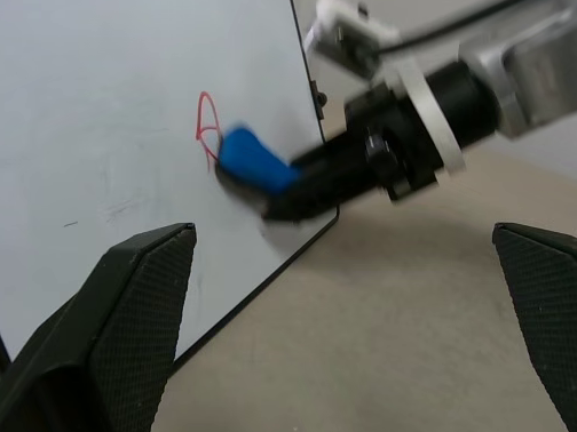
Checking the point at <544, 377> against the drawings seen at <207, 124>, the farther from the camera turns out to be the drawings seen at <207, 124>.
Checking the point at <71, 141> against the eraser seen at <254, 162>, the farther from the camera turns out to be the eraser seen at <254, 162>.
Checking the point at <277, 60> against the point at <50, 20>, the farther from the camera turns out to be the point at <277, 60>.
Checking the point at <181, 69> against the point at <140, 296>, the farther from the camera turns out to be the point at <181, 69>.
